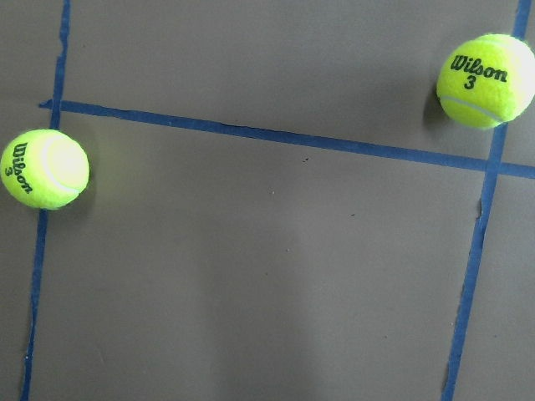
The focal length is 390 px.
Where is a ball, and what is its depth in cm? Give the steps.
Position in the image: (43, 164)
Edges: (44, 129), (44, 208)
Size in the image = 208 - 129 = 79 px
Physical size ~ 6.6 cm
Distance = focal length * physical size / size in the image = 390 * 6.6 / 79 = 32.6 cm
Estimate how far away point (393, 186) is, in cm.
34.2
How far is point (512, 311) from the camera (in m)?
0.338
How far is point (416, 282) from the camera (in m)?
0.345
